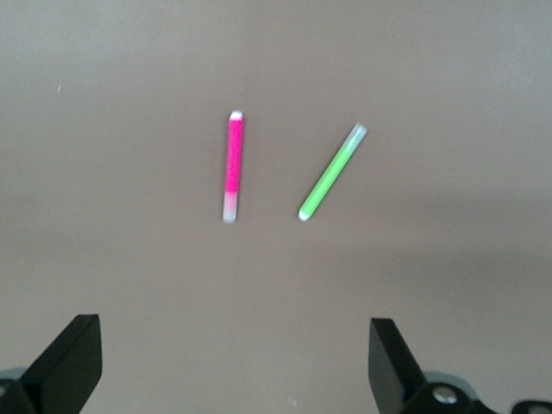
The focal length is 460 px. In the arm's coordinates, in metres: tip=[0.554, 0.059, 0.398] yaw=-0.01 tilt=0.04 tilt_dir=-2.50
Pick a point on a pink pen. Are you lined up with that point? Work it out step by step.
Pink pen: pixel (236, 118)
Going straight down, the gripper lands at: (267, 166)
Error right in the image ≈ -0.035 m
Error up in the image ≈ 0.059 m
Image right, in the arm's axes = (cos(yaw), sin(yaw)) = (cos(-0.01), sin(-0.01)) = (1.000, -0.010)
Image up, in the arm's axes = (-sin(yaw), cos(yaw)) = (0.010, 1.000)
Move = error right × image right + error up × image up = -0.035 × (1.000, -0.010) + 0.059 × (0.010, 1.000) = (-0.034, 0.059) m
Target = tip + move = (0.554, 0.059) + (-0.034, 0.059) = (0.520, 0.118) m
Length of the move = √((-0.034)² + 0.059²) = 0.068 m
Lined up (within 0.02 m)? 0.068 ≥ 0.02, so no
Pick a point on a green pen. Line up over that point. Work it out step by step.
Green pen: pixel (357, 134)
Going straight down, the gripper lands at: (267, 166)
Error right in the image ≈ 0.108 m
Error up in the image ≈ 0.038 m
Image right, in the arm's axes = (cos(yaw), sin(yaw)) = (cos(-0.01), sin(-0.01)) = (1.000, -0.010)
Image up, in the arm's axes = (-sin(yaw), cos(yaw)) = (0.010, 1.000)
Move = error right × image right + error up × image up = 0.108 × (1.000, -0.010) + 0.038 × (0.010, 1.000) = (0.108, 0.037) m
Target = tip + move = (0.554, 0.059) + (0.108, 0.037) = (0.662, 0.096) m
Length of the move = √(0.108² + 0.037²) = 0.114 m
Lined up to begin with (within 0.02 m)? 0.114 ≥ 0.02, so no
